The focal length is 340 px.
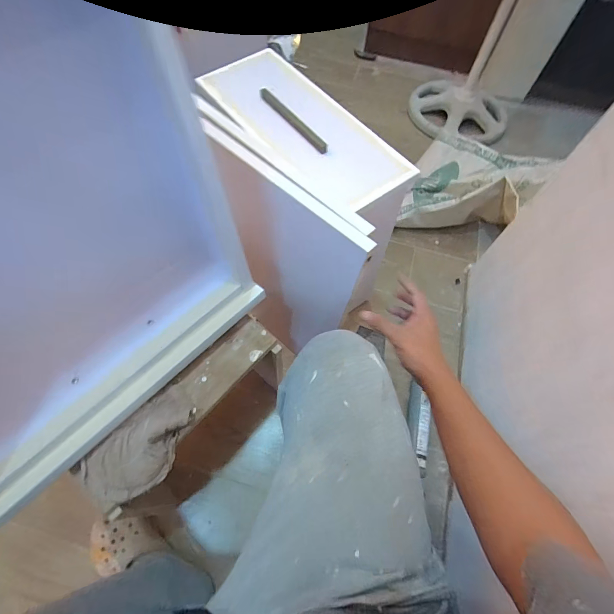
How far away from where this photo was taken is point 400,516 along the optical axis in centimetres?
37.7

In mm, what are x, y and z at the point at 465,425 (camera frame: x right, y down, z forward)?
(191, 142, 408)

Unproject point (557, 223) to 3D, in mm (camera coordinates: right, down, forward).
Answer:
(493, -165, 668)

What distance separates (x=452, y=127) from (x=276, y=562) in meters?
1.598

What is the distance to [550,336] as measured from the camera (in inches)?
24.60

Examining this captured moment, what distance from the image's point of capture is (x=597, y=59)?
1.287 m

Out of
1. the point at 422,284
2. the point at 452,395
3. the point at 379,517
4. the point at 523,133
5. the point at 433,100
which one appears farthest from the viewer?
the point at 523,133

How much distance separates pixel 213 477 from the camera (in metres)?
0.787

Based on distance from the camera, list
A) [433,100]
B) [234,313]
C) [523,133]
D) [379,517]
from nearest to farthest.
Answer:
[379,517] → [234,313] → [433,100] → [523,133]

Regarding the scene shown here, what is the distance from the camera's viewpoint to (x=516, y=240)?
79.5 centimetres

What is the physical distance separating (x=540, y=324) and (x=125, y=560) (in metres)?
0.933

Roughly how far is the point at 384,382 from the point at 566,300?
43.3cm

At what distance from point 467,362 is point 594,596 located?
690 millimetres

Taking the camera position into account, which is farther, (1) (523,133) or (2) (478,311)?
(1) (523,133)

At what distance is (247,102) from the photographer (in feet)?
2.178

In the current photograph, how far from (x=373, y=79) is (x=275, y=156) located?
1348 mm

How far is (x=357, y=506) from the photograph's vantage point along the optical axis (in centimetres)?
37.5

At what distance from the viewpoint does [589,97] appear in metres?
1.380

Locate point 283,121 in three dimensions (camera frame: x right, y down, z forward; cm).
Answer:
(-4.3, -34.3, 62.7)

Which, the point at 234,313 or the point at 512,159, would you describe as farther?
the point at 512,159

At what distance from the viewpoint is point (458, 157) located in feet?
4.059

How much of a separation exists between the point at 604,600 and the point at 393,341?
315 mm

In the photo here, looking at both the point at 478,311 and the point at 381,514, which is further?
the point at 478,311
